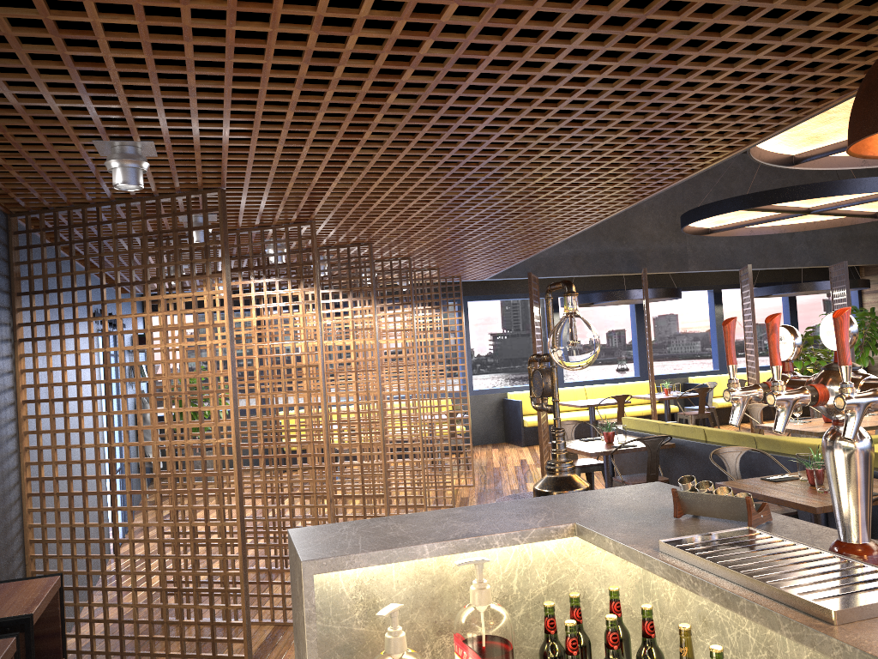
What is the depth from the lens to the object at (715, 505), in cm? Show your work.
Opposite edges: (673, 504), (771, 512)
True size across the line of sight ≈ 20.8 cm
Apparent size = √((771 - 673)² + (512 - 504)²) = 98 px
Focal length ≈ 760 px
Distance = focal length · true size / apparent size = 760 · 20.8 / 98 = 161.3 cm
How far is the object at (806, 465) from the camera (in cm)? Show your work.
Opposite edges: (810, 450), (815, 485)
True size across the line of sight ≈ 23.3 cm
Apparent size = √((815 - 810)² + (485 - 450)²) = 35 px
Distance = focal length · true size / apparent size = 760 · 23.3 / 35 = 505.9 cm
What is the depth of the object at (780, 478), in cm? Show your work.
Opposite edges: (761, 480), (799, 476)
True size across the line of sight ≈ 25.8 cm
Apparent size = √((799 - 761)² + (480 - 476)²) = 38 px
Distance = focal length · true size / apparent size = 760 · 25.8 / 38 = 516.0 cm
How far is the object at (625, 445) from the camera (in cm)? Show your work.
Opposite edges: (612, 447), (637, 443)
True size across the line of sight ≈ 23.8 cm
Apparent size = √((637 - 612)² + (447 - 443)²) = 25 px
Distance = focal length · true size / apparent size = 760 · 23.8 / 25 = 723.5 cm
